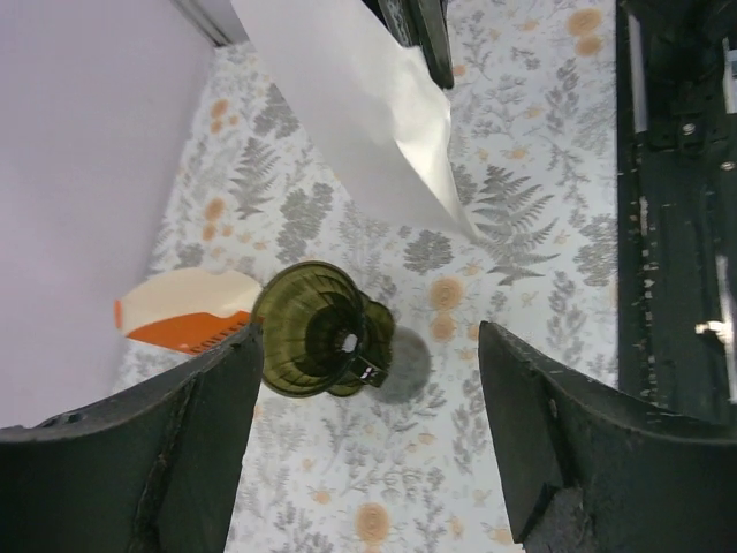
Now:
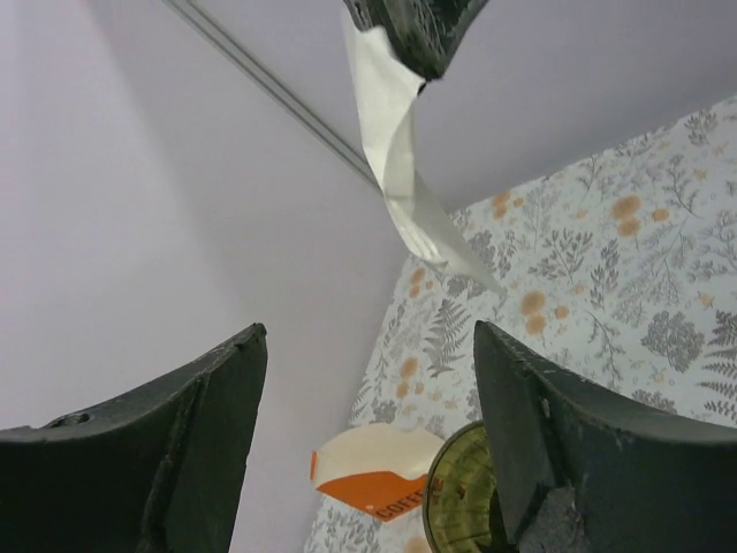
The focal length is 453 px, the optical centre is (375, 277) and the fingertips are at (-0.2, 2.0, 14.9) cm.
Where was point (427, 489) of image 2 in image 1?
[250, 327]
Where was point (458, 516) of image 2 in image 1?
[279, 346]
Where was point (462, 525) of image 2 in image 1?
[282, 352]
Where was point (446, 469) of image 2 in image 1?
[267, 307]
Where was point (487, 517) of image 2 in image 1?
[304, 343]
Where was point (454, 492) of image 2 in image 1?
[274, 326]
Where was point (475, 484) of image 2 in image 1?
[292, 317]
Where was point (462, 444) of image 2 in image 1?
[282, 284]
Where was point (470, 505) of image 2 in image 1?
[289, 335]
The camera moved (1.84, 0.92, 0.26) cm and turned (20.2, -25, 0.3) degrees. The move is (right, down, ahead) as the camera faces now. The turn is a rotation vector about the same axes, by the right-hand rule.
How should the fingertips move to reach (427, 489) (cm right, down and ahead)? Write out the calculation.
Same point in image 1: (250, 327)
Lens distortion: small
With the camera's turn undone = (250, 327) rotated by (-20.2, 25, -0.3) degrees = (452, 502)
Shift in x = 452 − 427 = 25 px
Pixels from centre = 452 − 375 = 77 px
Depth = (focal length × move right − pixels from centre × move ahead) ÷ shift = (453 × 1.84 − 77 × 0.26) ÷ 25 = (833.52 − 20.02) ÷ 25 = 813.5 ÷ 25 = 32.5 cm
Right of the camera = (x − centre x) × depth ÷ focal length = (427 − 375) × 32.5 ÷ 453 = 3.7 cm
Down from the camera = (y − centre y) × depth ÷ focal length = (489 − 277) × 32.5 ÷ 453 = 15.2 cm
Offset = (right, down, depth) − fingertips = (3.7, 15.2, 32.5) − (-0.2, 2.0, 14.9) = (3.9, 13.2, 17.6) cm
Between the fingers? no
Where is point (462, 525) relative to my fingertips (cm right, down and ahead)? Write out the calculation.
Same point in image 1: (282, 352)
Lens distortion: small
With the camera's turn undone = (282, 352) rotated by (-20.2, 25, -0.3) degrees = (487, 538)
Shift in x = 487 − 462 = 25 px
Pixels from centre = 487 − 375 = 112 px
Depth = (focal length × move right − pixels from centre × move ahead) ÷ shift = (453 × 1.84 − 112 × 0.26) ÷ 25 = (833.52 − 29.12) ÷ 25 = 804.4 ÷ 25 = 32.2 cm
Right of the camera ≈ 6.3 cm
Down from the camera ≈ 17.8 cm
Offset = (right, down, depth) − fingertips = (6.3, 17.8, 32.2) − (-0.2, 2.0, 14.9) = (6.5, 15.8, 17.3) cm
Between the fingers? no
